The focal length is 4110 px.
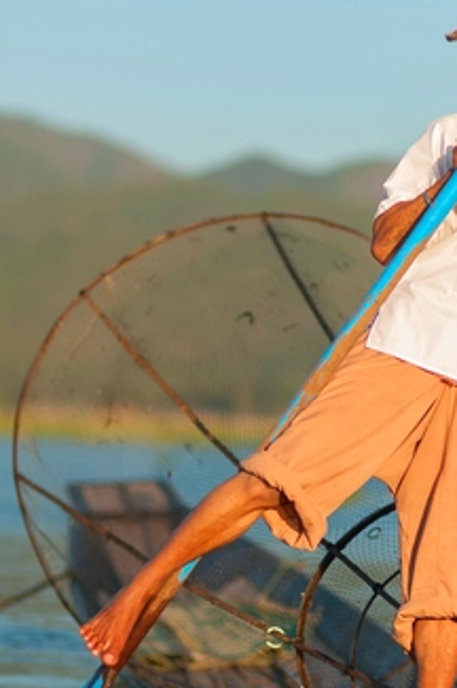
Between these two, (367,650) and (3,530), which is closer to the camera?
(367,650)

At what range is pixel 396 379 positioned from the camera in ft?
38.5

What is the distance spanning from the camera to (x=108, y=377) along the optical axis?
59.7 ft

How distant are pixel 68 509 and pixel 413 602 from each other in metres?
6.17

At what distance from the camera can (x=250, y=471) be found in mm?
11503

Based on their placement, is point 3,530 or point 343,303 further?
point 3,530

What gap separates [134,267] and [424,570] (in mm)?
6009

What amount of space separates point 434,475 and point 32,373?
540cm

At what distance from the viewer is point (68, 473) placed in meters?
19.1

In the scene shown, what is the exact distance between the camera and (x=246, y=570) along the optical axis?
16.5 m

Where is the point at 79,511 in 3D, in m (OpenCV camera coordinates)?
(-0.70, 0.78, 19.19)

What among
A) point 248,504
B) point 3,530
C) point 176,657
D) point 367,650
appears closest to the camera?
point 248,504

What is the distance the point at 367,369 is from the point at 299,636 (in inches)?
62.0

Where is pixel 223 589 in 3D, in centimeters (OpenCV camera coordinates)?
(-2, 100, 1670)

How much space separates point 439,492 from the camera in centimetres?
1191

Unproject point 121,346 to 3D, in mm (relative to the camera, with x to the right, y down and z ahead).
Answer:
(-475, 10, 18313)

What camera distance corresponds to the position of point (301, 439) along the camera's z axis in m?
11.5

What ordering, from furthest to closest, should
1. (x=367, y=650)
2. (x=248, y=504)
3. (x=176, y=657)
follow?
(x=176, y=657), (x=367, y=650), (x=248, y=504)

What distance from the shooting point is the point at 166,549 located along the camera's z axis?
1173cm

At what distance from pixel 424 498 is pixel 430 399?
0.35 m

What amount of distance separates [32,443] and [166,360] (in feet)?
2.49

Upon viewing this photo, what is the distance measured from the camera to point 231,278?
703 inches

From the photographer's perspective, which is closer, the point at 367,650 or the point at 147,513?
the point at 367,650
